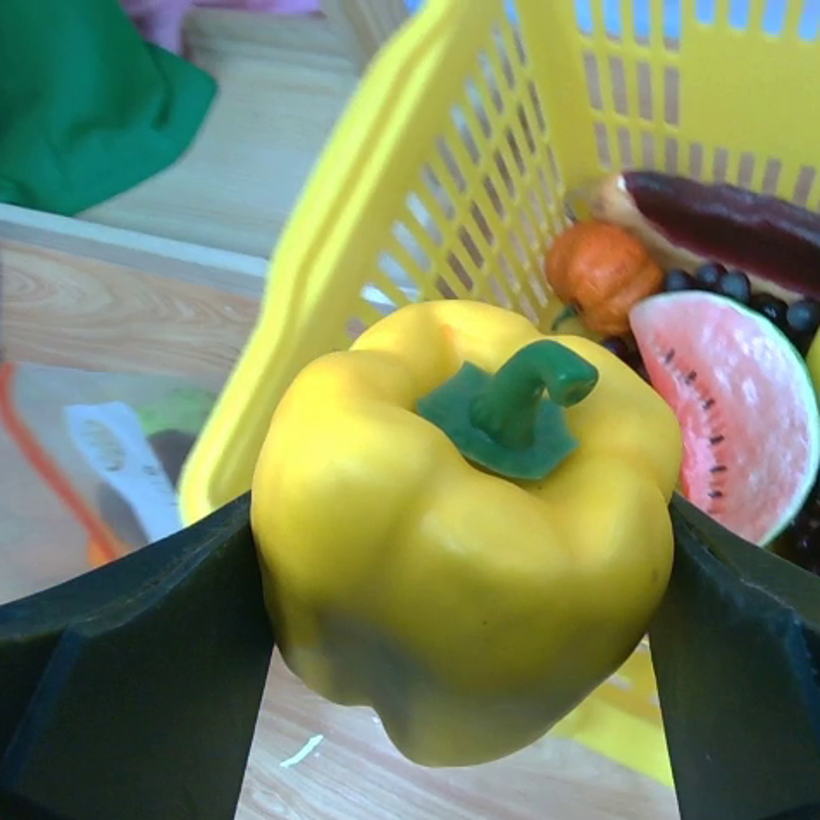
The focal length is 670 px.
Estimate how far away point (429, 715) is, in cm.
11.6
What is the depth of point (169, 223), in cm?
59.4
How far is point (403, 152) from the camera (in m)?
0.28
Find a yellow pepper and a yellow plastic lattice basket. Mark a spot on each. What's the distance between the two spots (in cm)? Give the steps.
Yellow pepper: at (462, 529), depth ≈ 9.3 cm
Yellow plastic lattice basket: at (486, 111), depth ≈ 32.6 cm
Gap in the image plane ≈ 16.2 cm
Depth gap = 32.6 − 9.3 = 23.3 cm
Straight-line distance = √(gap in the image plane² + depth gap²) = √(16.2² + 23.3²) = 28.4 cm
